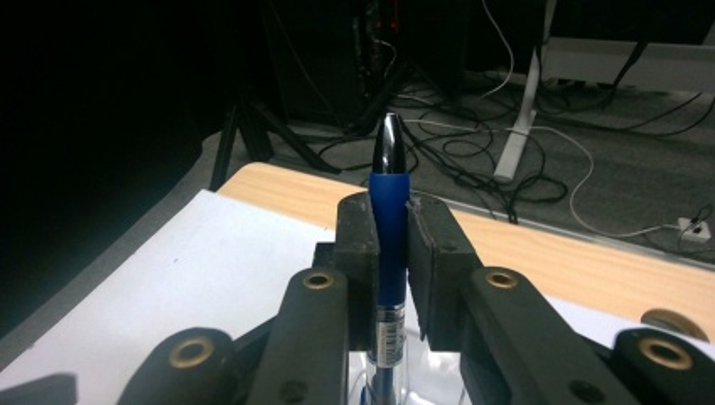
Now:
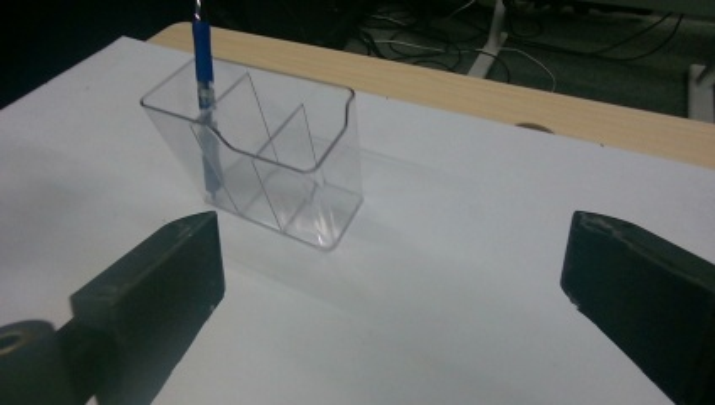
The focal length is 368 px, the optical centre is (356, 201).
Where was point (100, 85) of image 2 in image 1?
[185, 254]
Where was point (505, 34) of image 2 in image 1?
[533, 112]
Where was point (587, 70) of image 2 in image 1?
[623, 146]
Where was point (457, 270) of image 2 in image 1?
out of view
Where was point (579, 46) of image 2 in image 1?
[609, 121]
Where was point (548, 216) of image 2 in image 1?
out of view
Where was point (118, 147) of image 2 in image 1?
hidden
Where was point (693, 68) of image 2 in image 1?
out of view
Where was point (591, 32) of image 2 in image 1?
[619, 107]
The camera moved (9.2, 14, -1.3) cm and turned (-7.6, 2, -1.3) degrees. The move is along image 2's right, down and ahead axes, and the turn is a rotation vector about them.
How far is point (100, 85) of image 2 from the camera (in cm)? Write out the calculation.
In image 1: (185, 254)
Lens distortion: small
Without the rotation = (185, 254) rotated by (7.6, -2, 1.3) degrees = (170, 201)
Disparity in y = 201 - 85 = 116 px
Pixels from centre = 201 - 201 = 0 px
Depth = (focal length * move down - pixels from centre * move ahead) / disparity = (368 * 14 - 0 * (-1.3)) / 116 = (5152 - 0) / 116 = 5152 / 116 = 44.4 cm
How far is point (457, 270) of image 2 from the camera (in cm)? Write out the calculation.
In image 1: out of view, so can't triangulate
Depth ~ 25.1 cm
